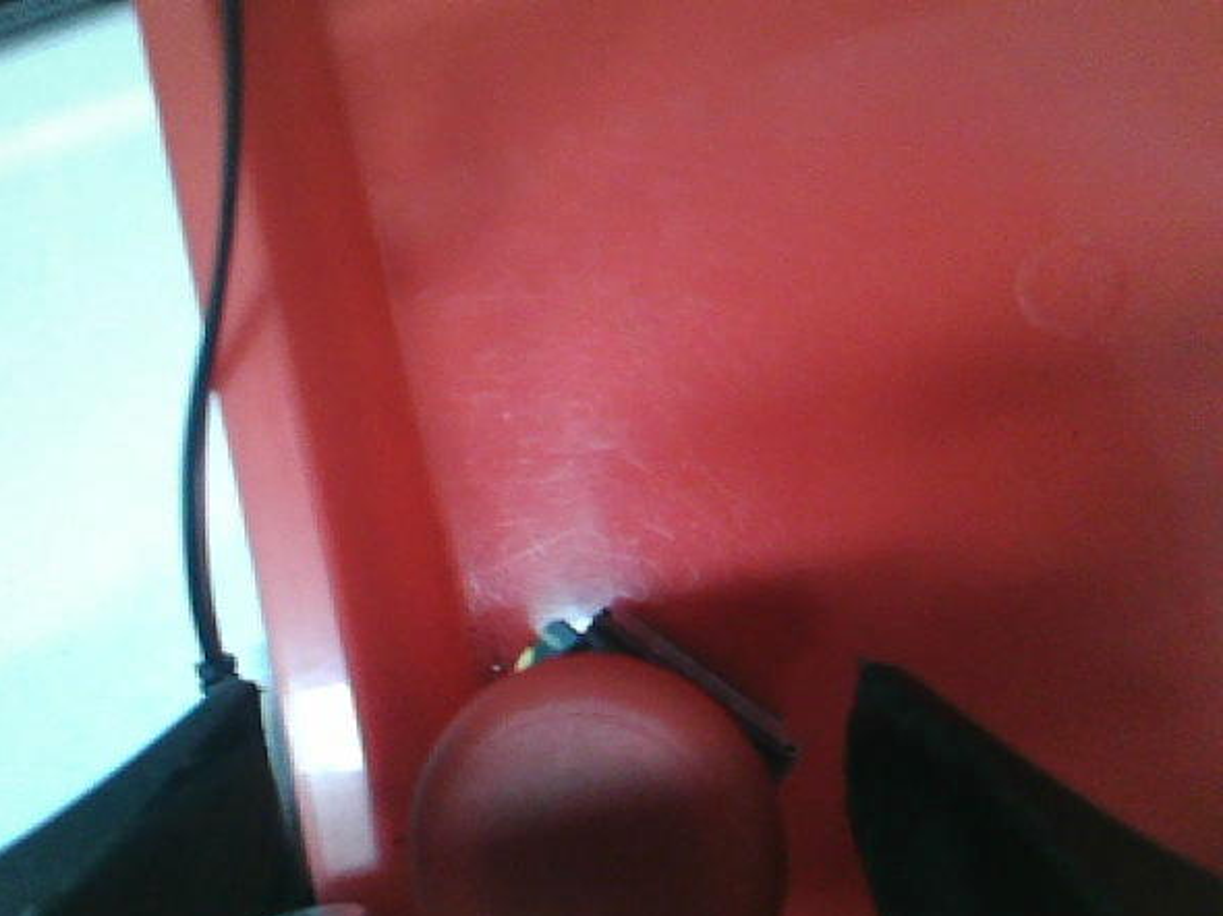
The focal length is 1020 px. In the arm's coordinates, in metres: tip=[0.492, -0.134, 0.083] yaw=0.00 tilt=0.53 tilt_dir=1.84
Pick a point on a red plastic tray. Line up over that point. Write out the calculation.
Red plastic tray: at (792, 326)
Going straight down, the gripper lands at: (579, 753)
Error right in the image ≈ 0.030 m
Error up in the image ≈ 0.065 m
Image right, in the arm's axes = (cos(yaw), sin(yaw)) = (cos(0.00), sin(0.00)) = (1.000, 0.000)
Image up, in the arm's axes = (-sin(yaw), cos(yaw)) = (0.000, 1.000)
Move = error right × image right + error up × image up = 0.030 × (1.000, 0.000) + 0.065 × (0.000, 1.000) = (0.030, 0.065) m
New position = tip + move = (0.492, -0.134) + (0.030, 0.065) = (0.522, -0.069) m
Length of the move = √(0.030² + 0.065²) = 0.072 m
Lined up to begin with (within 0.02 m)? 0.072 ≥ 0.02, so no
